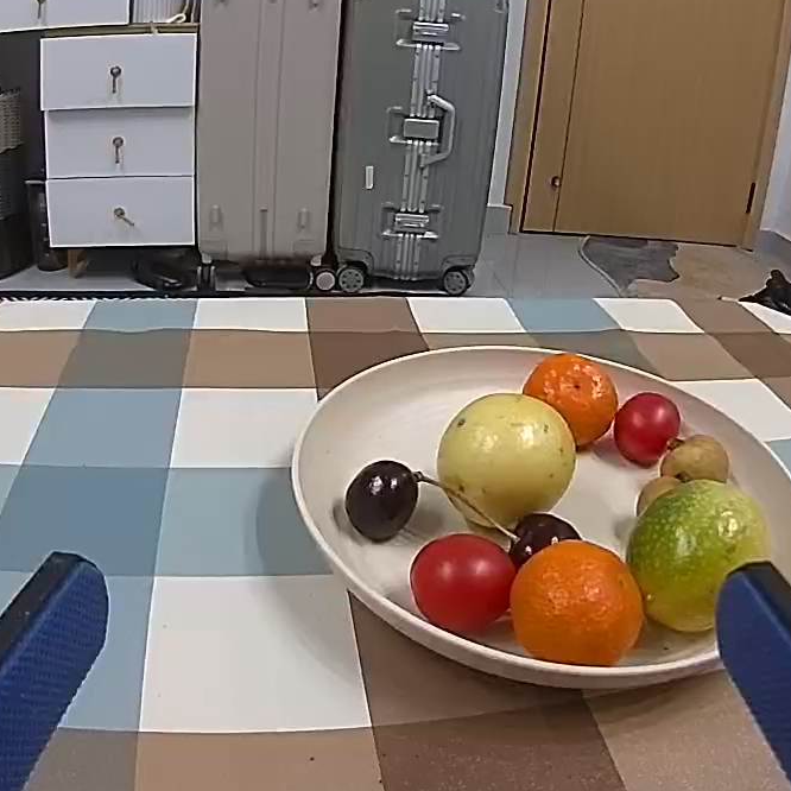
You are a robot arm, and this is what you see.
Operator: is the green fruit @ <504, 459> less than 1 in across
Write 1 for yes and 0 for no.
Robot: 0
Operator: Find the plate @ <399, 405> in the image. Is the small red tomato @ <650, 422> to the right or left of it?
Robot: Right
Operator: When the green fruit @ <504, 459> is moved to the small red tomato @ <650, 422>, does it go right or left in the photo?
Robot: Right
